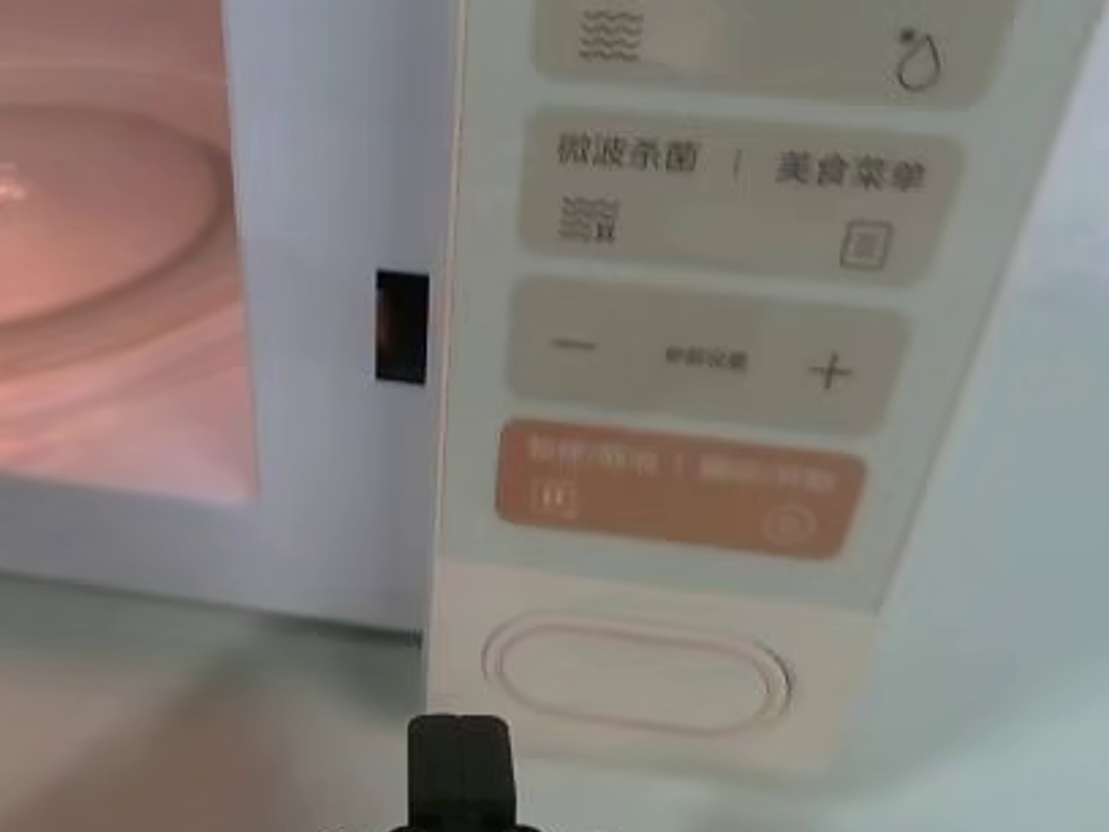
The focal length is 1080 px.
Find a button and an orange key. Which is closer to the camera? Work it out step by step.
Button: pixel (637, 678), depth ≈ 20.5 cm
Orange key: pixel (675, 490), depth ≈ 17.9 cm
Comparison: 17.9 < 20.5
Closer to the camera: orange key
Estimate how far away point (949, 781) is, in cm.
23.7
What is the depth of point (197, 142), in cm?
38.4
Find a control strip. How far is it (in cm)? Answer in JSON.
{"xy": [729, 232], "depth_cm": 15.3}
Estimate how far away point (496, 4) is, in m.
0.141
